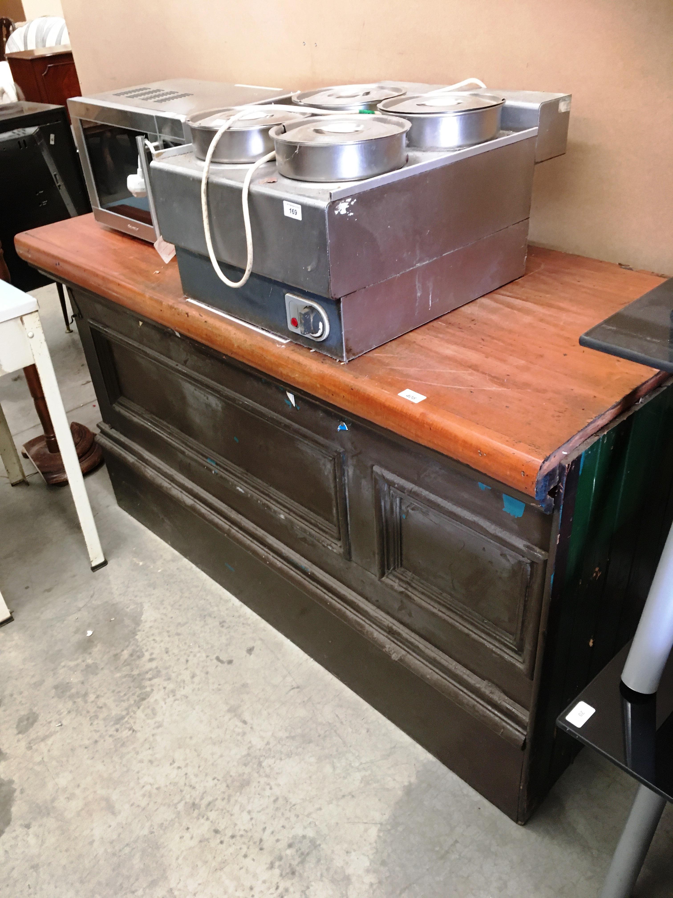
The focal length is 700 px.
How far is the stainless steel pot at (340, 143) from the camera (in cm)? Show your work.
Endpoints: (269, 136), (409, 129)
True span: about 20.1 cm
Span in the image = sqrt((409 - 269)^2 + (136 - 129)^2) = 140 px
Distance = focal length * true span / span in the image = 700 * 20.1 / 140 = 100.5 cm
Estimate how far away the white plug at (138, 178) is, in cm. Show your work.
Endpoints: (138, 157), (146, 196)
True span: about 8.6 cm
Span in the image = sqrt((146 - 138)^2 + (196 - 157)^2) = 40 px
Distance = focal length * true span / span in the image = 700 * 8.6 / 40 = 150.5 cm
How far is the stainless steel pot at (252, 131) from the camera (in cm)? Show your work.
Endpoints: (186, 119), (303, 117)
True span: about 19.3 cm
Span in the image = sqrt((303 - 186)^2 + (119 - 117)^2) = 117 px
Distance = focal length * true span / span in the image = 700 * 19.3 / 117 = 115.5 cm
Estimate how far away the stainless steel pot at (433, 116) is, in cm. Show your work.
Endpoints: (381, 112), (503, 98)
True span: about 19.3 cm
Span in the image = sqrt((503 - 381)^2 + (112 - 98)^2) = 123 px
Distance = focal length * true span / span in the image = 700 * 19.3 / 123 = 109.8 cm
